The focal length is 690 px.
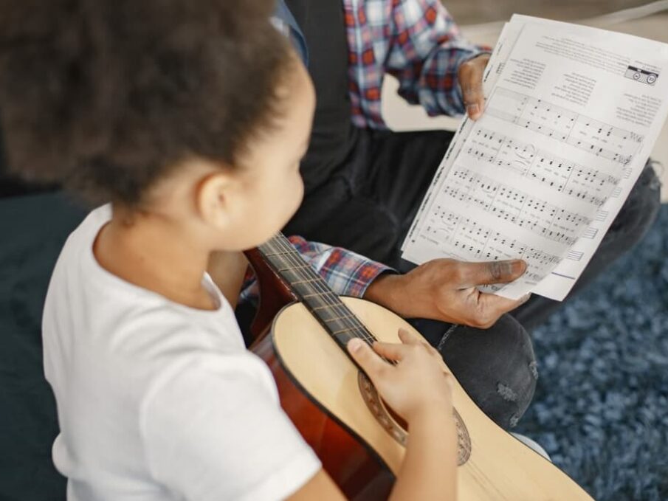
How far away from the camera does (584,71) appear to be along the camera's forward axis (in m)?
0.89

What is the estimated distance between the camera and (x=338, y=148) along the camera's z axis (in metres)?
1.12

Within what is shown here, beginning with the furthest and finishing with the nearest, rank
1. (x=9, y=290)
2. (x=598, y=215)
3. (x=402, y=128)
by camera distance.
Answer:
(x=402, y=128) → (x=9, y=290) → (x=598, y=215)

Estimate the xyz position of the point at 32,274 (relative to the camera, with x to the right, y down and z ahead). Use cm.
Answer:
(-48, 4, 111)

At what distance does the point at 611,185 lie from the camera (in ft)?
2.82

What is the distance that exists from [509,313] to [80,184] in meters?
0.73

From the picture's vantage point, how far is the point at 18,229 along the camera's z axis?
3.80 ft

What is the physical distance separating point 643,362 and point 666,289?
7.7 inches

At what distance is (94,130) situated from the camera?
449mm

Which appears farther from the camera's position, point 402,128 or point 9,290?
point 402,128

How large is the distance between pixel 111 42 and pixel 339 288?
0.58 metres

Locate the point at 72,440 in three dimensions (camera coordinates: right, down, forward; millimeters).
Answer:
(-225, 164, 599)

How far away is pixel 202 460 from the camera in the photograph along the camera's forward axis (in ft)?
1.70

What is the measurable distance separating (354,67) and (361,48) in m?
0.04

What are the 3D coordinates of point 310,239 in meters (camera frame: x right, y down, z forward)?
(-0.04, -0.02, 1.08)

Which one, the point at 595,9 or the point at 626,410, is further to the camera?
the point at 595,9

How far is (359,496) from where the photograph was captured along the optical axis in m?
0.70

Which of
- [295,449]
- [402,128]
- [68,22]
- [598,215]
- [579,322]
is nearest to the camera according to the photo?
[68,22]

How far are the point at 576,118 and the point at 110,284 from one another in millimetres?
621

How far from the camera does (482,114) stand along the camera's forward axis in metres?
0.95

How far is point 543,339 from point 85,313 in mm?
967

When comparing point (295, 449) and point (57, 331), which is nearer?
point (295, 449)

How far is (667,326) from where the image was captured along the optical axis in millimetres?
1331
